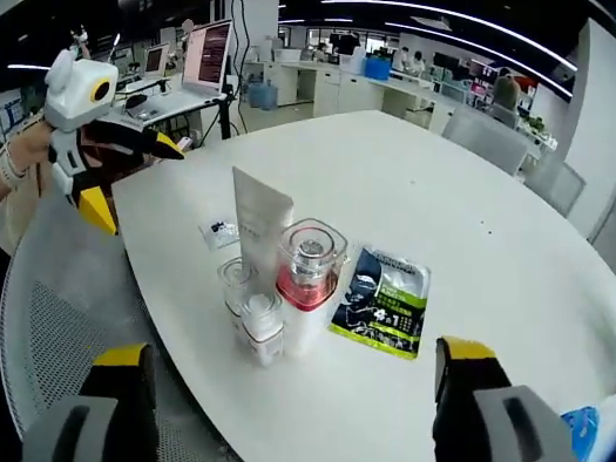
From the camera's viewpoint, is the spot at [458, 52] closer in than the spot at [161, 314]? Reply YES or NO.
NO
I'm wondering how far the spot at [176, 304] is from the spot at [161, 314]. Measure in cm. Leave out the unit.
2.6
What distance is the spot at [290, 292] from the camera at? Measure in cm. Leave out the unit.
16.7
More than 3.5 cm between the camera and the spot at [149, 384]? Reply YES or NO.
YES
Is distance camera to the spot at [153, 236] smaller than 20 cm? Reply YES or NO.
NO
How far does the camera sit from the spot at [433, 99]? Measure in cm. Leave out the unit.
198.5
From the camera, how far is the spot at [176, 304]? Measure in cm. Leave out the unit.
27.9
